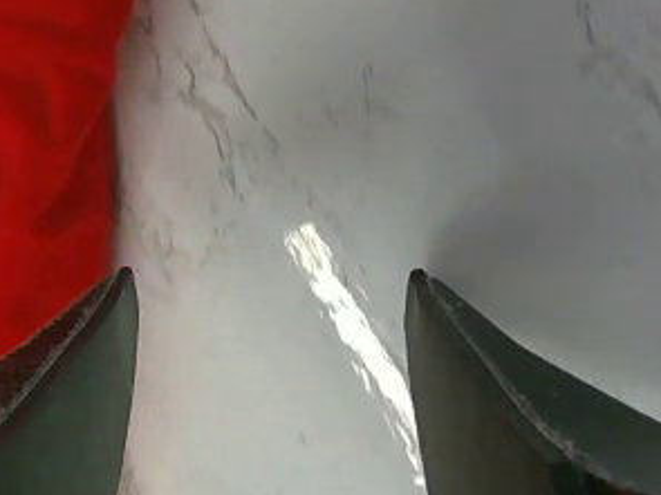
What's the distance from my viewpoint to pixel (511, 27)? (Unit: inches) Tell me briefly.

From where the picture was taken, pixel (511, 27) is about 5.0 inches away.

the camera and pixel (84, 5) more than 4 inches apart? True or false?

True

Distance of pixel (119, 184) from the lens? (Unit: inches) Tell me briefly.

Looking through the camera, pixel (119, 184) is about 7.4 inches away.

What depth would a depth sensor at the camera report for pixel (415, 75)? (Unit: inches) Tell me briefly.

From the lens, pixel (415, 75) is about 5.5 inches away.

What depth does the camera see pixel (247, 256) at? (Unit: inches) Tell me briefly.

Seen from the camera, pixel (247, 256) lies at a depth of 6.9 inches.

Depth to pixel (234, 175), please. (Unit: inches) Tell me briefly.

The estimated depth of pixel (234, 175) from the camera is 6.6 inches.

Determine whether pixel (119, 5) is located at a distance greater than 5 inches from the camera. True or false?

True

